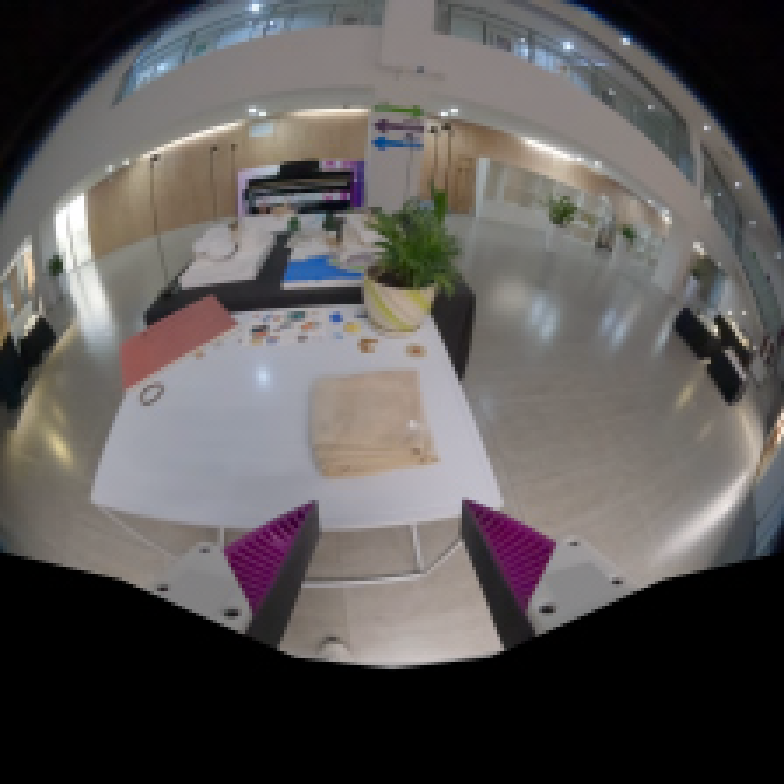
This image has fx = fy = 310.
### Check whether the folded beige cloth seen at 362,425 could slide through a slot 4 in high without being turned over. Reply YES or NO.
YES.

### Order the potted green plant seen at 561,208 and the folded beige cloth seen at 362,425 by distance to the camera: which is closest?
The folded beige cloth.

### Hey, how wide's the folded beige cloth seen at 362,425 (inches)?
8.1 in.

